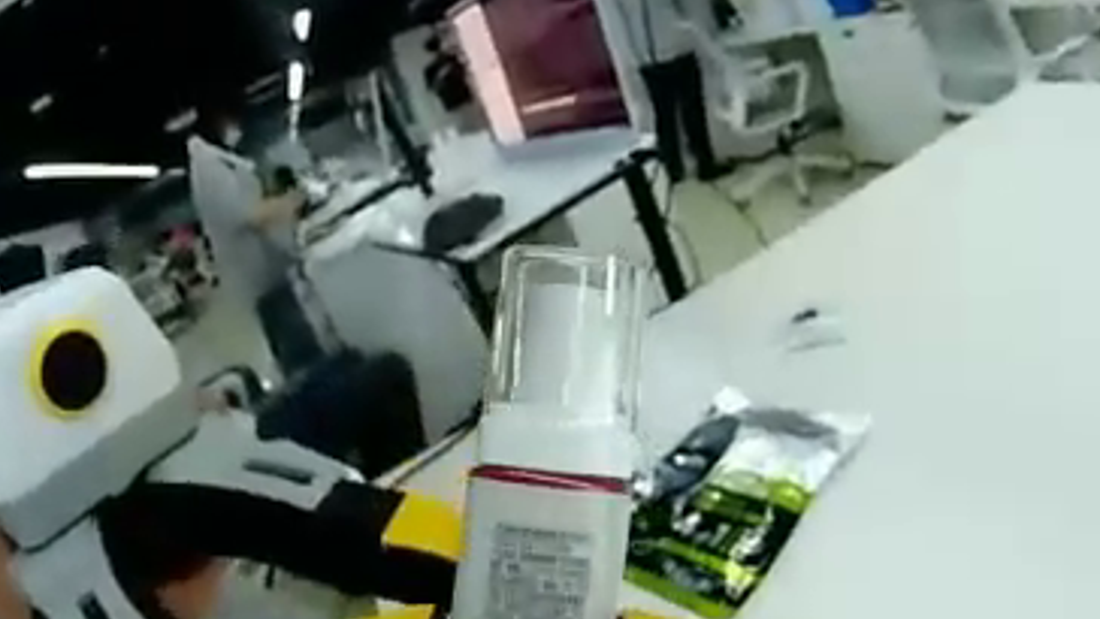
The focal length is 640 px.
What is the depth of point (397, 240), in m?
0.777
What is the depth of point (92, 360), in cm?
14.6
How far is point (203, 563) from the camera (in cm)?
18.5
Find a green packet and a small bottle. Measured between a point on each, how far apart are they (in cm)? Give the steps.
Green packet: at (729, 493), depth ≈ 34.0 cm
Small bottle: at (548, 499), depth ≈ 10.1 cm
Gap in the image plane ≈ 13.3 cm
Depth gap = 34.0 - 10.1 = 23.9 cm
Straight-line distance = √(gap in the image plane² + depth gap²) = √(13.3² + 23.9²) = 27.4 cm
